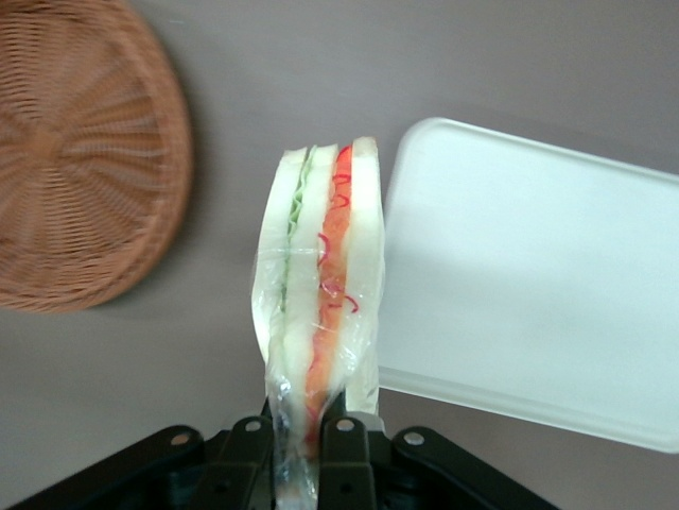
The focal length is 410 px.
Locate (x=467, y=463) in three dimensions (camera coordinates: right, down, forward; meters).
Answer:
(0.030, 0.049, 0.099)

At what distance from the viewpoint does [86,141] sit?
37.0 centimetres

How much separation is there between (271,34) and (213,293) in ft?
0.81

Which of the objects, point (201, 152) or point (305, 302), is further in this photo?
point (201, 152)

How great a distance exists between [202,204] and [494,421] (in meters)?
0.38

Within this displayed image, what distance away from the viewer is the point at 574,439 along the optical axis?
0.44 meters

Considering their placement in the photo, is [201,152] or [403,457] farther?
[201,152]

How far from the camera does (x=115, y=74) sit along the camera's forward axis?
14.01 inches

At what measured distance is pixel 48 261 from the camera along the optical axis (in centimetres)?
39.8

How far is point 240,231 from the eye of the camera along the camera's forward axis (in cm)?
40.0

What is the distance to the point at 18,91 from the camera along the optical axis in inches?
14.36

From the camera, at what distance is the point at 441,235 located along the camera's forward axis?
393 millimetres

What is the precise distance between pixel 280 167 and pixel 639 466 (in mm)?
506

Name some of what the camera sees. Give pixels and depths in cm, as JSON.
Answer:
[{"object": "basket", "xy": [86, 159], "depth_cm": 37.5}, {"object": "sandwich", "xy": [319, 320], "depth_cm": 14.1}]

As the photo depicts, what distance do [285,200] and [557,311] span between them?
1.122ft

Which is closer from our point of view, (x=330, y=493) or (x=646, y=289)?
(x=330, y=493)

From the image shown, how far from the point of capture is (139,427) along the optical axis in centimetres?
45.6

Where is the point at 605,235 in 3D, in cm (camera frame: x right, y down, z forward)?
(24.9, -2.4, 38.8)
